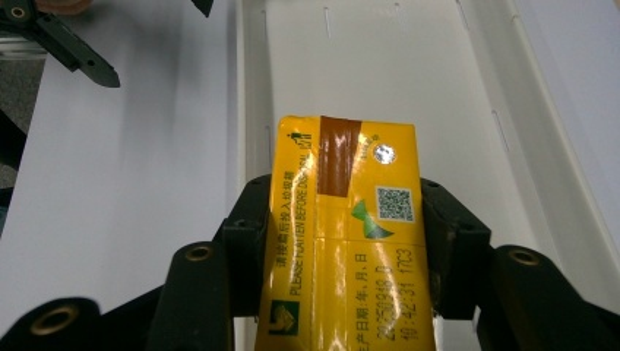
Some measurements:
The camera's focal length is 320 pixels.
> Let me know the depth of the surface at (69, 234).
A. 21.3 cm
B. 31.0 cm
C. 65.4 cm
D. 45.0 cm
A. 21.3 cm
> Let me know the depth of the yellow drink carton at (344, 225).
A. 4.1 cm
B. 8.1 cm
B. 8.1 cm
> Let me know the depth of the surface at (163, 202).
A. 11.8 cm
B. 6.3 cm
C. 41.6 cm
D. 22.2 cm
D. 22.2 cm
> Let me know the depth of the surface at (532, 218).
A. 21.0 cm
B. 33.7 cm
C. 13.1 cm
A. 21.0 cm
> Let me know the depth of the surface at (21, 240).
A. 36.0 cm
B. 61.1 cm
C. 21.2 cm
C. 21.2 cm
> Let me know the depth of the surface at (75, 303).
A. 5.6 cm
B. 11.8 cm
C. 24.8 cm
A. 5.6 cm
